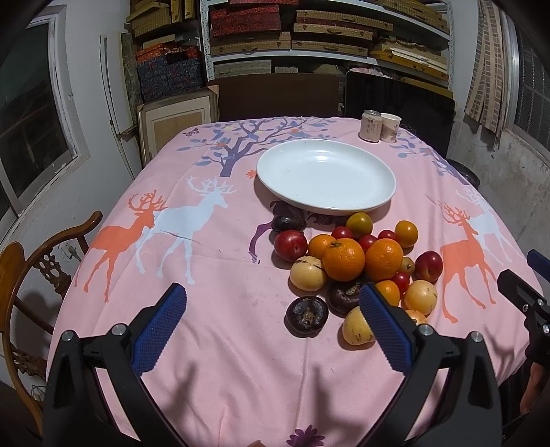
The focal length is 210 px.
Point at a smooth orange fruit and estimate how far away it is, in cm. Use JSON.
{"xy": [344, 257], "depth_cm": 19.6}
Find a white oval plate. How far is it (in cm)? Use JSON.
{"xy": [329, 177], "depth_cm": 38.7}
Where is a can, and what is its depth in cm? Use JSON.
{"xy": [371, 118], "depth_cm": 50.3}
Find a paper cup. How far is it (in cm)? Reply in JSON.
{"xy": [390, 121], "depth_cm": 50.4}
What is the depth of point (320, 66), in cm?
115.5
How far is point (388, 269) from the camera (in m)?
0.189
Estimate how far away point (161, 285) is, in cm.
23.2
